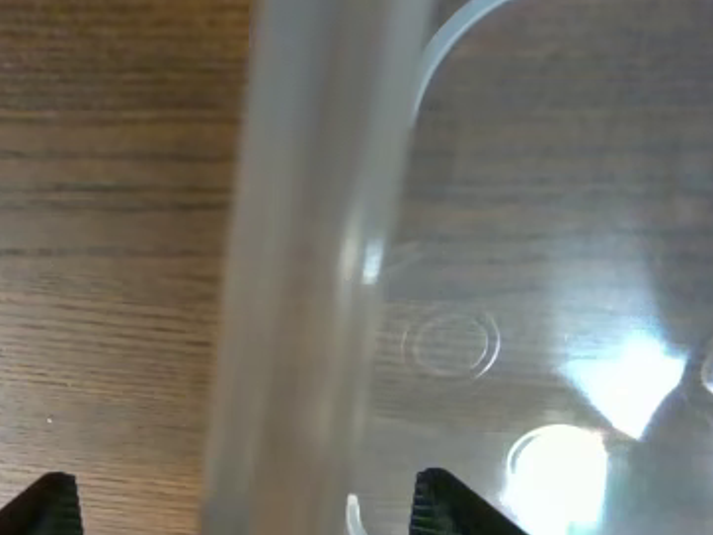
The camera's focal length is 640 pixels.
Input: Straight-line distance, point (x=182, y=36) to point (x=315, y=530)? Use inches. Roughly is fine. Don't use digits.
Output: Five inches.
Input: What's the spatial distance between point (x=552, y=263) and point (x=392, y=34)? Use inches. Roughly is fine. Don't use digits.
Output: Two inches.
Input: distance from camera to point (x=552, y=263)? Use inches. Roughly is fine. Don't use digits.
Output: Five inches.
Input: What's the front-to-back distance from point (x=182, y=36) to point (x=346, y=486), relative to the camera? Use inches. Roughly is fine. Don't use digits.
Output: Two inches.
